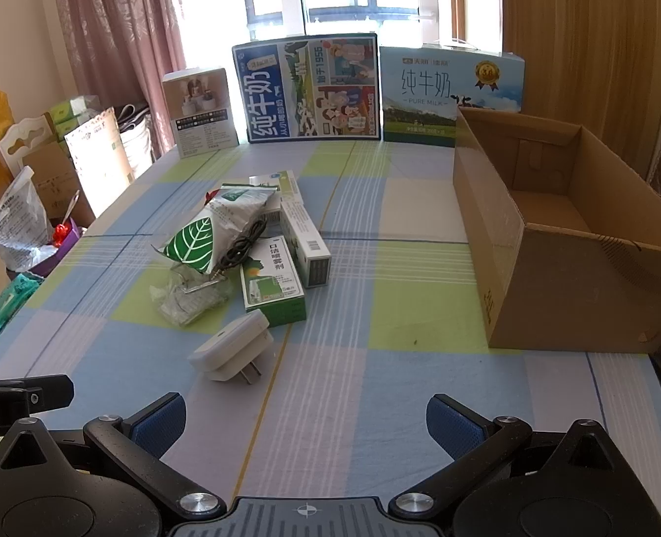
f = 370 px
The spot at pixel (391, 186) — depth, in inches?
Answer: 22.0 inches
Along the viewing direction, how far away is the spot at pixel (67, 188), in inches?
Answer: 41.2 inches
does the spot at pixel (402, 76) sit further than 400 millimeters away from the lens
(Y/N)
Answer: Y
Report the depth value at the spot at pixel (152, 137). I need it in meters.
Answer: 1.589 meters
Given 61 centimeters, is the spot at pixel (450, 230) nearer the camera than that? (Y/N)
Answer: Y
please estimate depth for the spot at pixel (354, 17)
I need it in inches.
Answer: 66.0 inches
